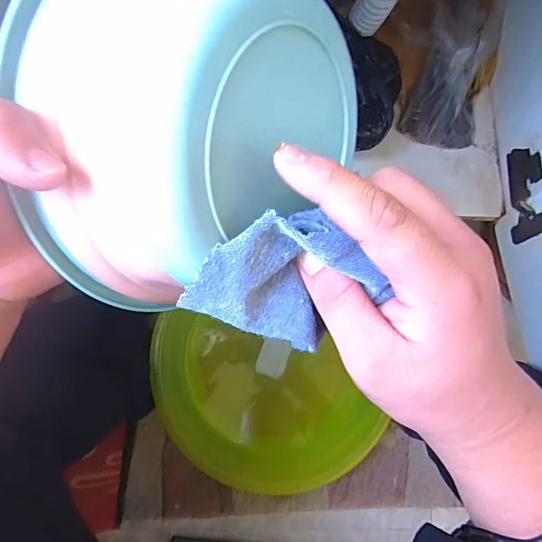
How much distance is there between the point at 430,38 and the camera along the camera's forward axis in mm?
554

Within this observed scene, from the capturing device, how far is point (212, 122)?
158mm

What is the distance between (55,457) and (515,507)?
34.4 cm

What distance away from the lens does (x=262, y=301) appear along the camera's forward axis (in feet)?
0.65

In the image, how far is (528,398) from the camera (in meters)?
0.20

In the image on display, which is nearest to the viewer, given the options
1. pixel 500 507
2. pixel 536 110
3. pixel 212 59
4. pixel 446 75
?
pixel 212 59

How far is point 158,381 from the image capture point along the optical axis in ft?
2.03

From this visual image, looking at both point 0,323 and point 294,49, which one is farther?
point 0,323

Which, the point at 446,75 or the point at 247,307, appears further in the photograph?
the point at 446,75

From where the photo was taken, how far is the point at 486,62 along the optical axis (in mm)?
558

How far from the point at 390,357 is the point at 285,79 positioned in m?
0.13

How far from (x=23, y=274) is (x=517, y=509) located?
0.25 meters

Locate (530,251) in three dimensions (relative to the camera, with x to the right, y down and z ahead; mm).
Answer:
(292, -21, 484)

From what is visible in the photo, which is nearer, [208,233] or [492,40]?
[208,233]

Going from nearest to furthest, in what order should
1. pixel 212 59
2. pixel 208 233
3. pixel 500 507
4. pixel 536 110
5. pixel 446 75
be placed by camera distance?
1. pixel 212 59
2. pixel 208 233
3. pixel 500 507
4. pixel 536 110
5. pixel 446 75

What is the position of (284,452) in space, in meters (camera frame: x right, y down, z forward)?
(0.020, 0.263, 0.620)

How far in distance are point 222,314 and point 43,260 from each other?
0.09 meters

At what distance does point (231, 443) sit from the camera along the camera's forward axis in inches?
24.77

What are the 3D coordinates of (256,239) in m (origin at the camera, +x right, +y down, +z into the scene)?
(-0.006, -0.013, 0.176)

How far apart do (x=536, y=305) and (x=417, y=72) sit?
1.059ft

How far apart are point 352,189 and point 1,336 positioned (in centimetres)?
18.2

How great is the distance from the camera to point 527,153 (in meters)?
0.49

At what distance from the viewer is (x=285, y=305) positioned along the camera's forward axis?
201 millimetres
